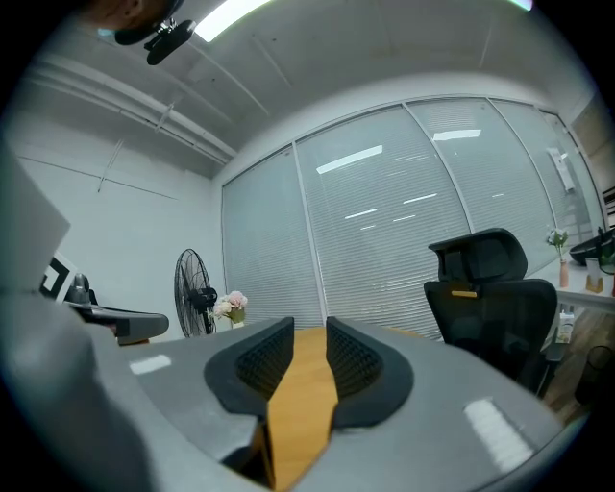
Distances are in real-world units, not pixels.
How distant is the spot at 329,147 from the spot at 397,209? Round it.
0.79 meters.
Estimate how far from the lens the spot at 283,131 is. Round it.
1.37 meters.
From the spot at 283,131, how far is the spot at 301,198? Round it.
0.92 meters.
Find the real distance, not the image one, between the spot at 302,195 and the spot at 406,281. Round it.
1.02 meters.
Tell which is farther away: the spot at 397,209 or the spot at 302,195.
The spot at 302,195.
